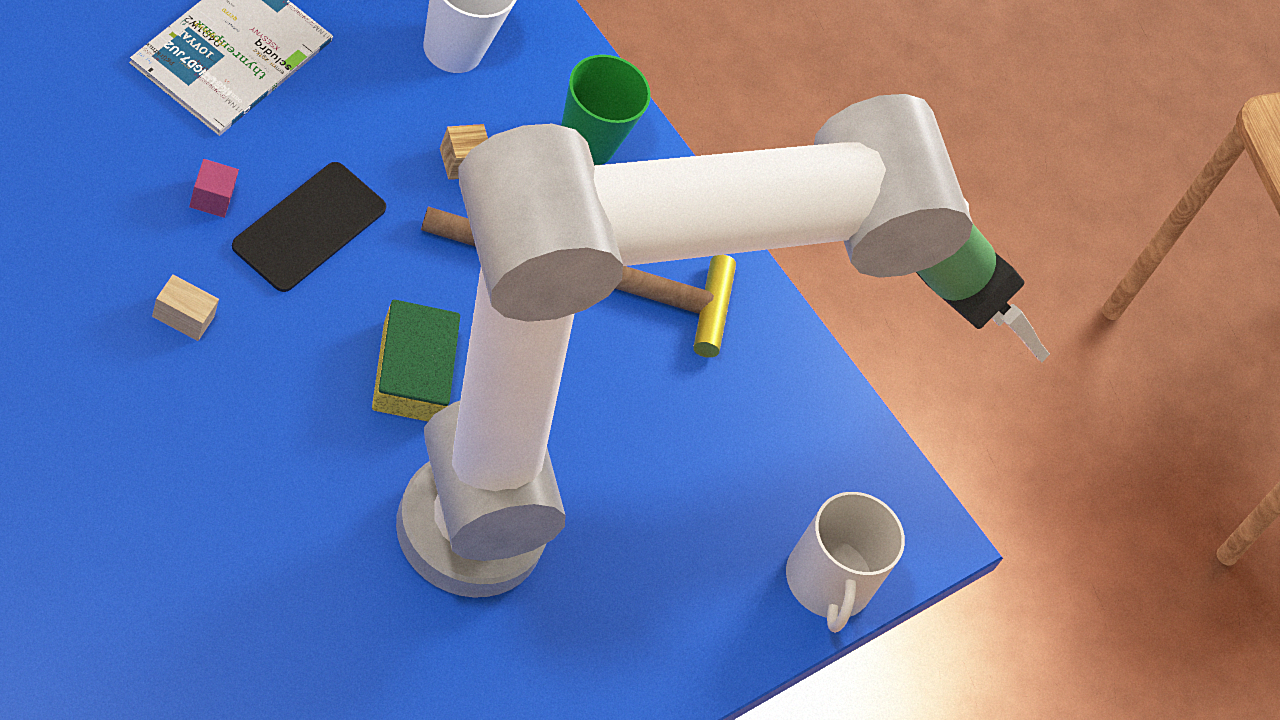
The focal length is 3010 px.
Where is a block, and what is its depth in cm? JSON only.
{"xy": [213, 188], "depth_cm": 292.3}
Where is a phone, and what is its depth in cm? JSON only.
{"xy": [309, 226], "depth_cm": 296.3}
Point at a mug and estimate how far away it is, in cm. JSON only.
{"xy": [844, 556], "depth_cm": 293.2}
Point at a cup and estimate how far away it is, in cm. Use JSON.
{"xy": [605, 103], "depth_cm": 310.7}
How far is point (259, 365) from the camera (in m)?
2.875
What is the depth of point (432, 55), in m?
3.107
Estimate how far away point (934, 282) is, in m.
2.644
